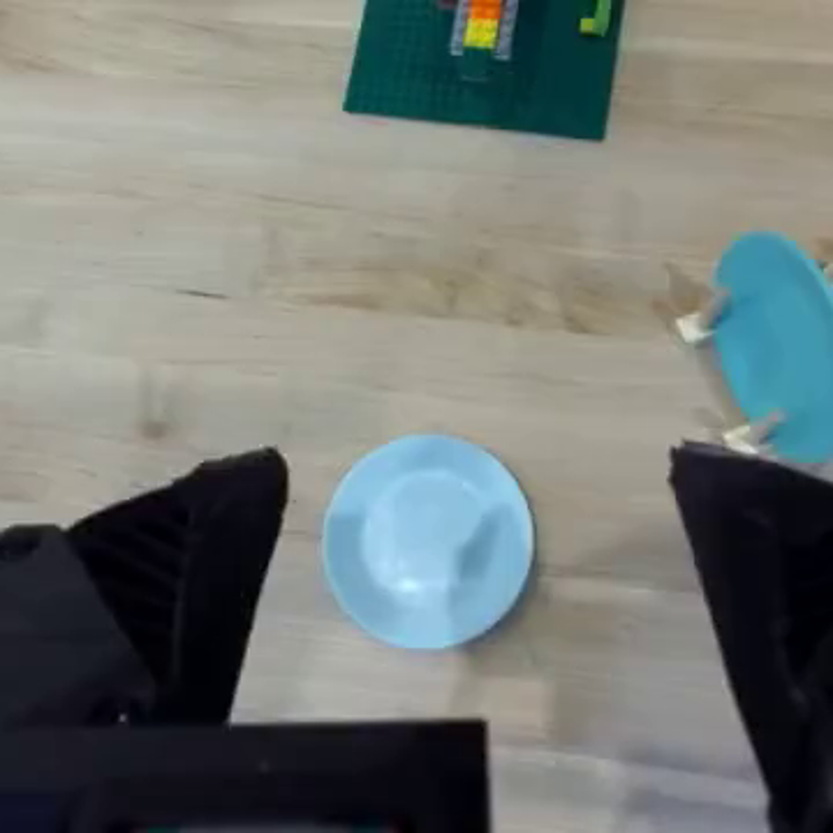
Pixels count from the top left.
Can you estimate how wide the light blue plate actually is?
a) 11.6 cm
b) 7.7 cm
-> a) 11.6 cm
